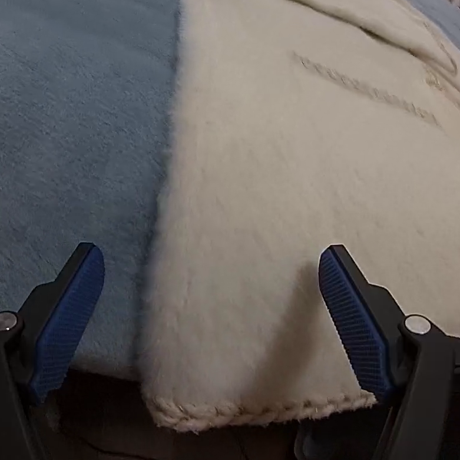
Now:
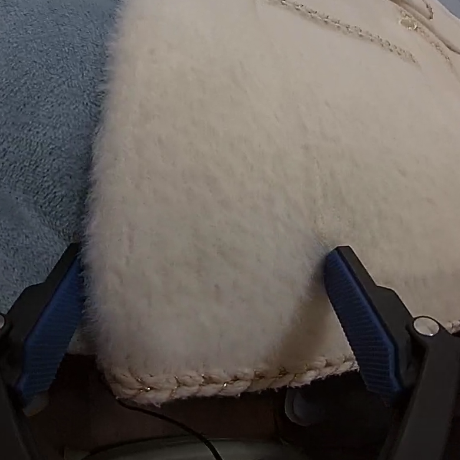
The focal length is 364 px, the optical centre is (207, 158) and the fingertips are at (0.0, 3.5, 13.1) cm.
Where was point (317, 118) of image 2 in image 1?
[346, 184]
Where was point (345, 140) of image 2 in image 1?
[371, 203]
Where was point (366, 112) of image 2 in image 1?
[390, 172]
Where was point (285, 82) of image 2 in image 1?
[320, 150]
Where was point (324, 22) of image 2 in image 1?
[354, 86]
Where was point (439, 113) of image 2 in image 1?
[456, 170]
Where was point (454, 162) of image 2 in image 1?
out of view
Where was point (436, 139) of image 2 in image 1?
[451, 194]
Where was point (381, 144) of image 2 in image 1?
[403, 206]
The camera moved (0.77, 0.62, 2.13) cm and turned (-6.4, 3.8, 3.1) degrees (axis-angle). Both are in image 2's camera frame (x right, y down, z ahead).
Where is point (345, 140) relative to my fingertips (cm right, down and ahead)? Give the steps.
In image 1: (371, 203)
Lens distortion: too large to triangulate
Depth by eye ≈ 14.1 cm
Right of the camera ≈ 5.6 cm
Down from the camera ≈ -0.7 cm
Offset = (right, down, depth) - fingertips = (5.6, -0.7, 14.1) - (0.0, 3.5, 13.1) = (5.6, -4.2, 1.0) cm
Is that point where the fingertips would close? no
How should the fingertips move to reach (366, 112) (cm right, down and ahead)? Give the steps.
In image 1: (390, 172)
Lens distortion: too large to triangulate
Depth by eye ≈ 16.0 cm
Right of the camera ≈ 7.6 cm
Down from the camera ≈ -2.2 cm
Offset = (right, down, depth) - fingertips = (7.6, -2.2, 16.0) - (0.0, 3.5, 13.1) = (7.6, -5.7, 2.9) cm
Is that point where the fingertips would close? no
